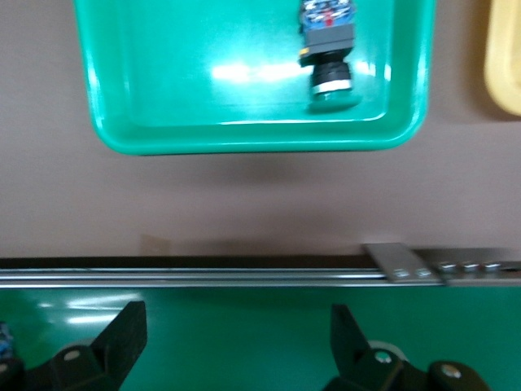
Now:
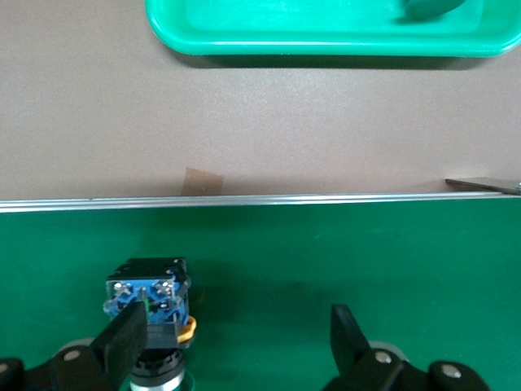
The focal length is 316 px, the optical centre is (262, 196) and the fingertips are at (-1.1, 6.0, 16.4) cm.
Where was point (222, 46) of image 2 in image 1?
[157, 147]
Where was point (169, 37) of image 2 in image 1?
[112, 143]
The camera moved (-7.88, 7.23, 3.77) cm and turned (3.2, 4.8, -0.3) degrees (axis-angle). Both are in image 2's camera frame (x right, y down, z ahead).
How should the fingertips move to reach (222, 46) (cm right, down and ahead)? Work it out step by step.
Same point in image 1: (157, 147)
Lens distortion: small
Corrected for the turn = (157, 147) rotated by (-3.2, -4.8, 0.3) degrees = (128, 163)
Parallax in y = 163 - 46 = 117 px
Pixels from centre = 163 - 196 = -33 px
Depth = (focal length * move down - pixels from centre * move ahead) / parallax = (316 * 7.23 - (-33) * 3.77) / 117 = (2284.68 - (-124.41)) / 117 = 2409.09 / 117 = 20.6 cm
Right of the camera: about -2.6 cm
Down from the camera: about -9.9 cm
From the fingertips = (right, down, depth) - fingertips = (-2.6, -9.9, 20.6) - (-1.1, 6.0, 16.4) = (-1.5, -15.9, 4.2) cm
Would closing now pinch that exact spot? no
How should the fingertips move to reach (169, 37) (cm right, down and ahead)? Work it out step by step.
Same point in image 1: (112, 143)
Lens distortion: small
Corrected for the turn = (112, 143) rotated by (-3.2, -4.8, 0.3) degrees = (80, 158)
Parallax in y = 158 - 37 = 121 px
Pixels from centre = 158 - 196 = -38 px
Depth = (focal length * move down - pixels from centre * move ahead) / parallax = (316 * 7.23 - (-38) * 3.77) / 121 = (2284.68 - (-143.26)) / 121 = 2427.94 / 121 = 20.1 cm
Right of the camera = (x - centre x) * depth / focal length = (169 - 262) * 20.1 / 316 = -5.9 cm
Down from the camera = (y - centre y) * depth / focal length = (37 - 196) * 20.1 / 316 = -10.1 cm
From the fingertips = (right, down, depth) - fingertips = (-5.9, -10.1, 20.1) - (-1.1, 6.0, 16.4) = (-4.8, -16.1, 3.7) cm
Would closing now pinch that exact spot? no
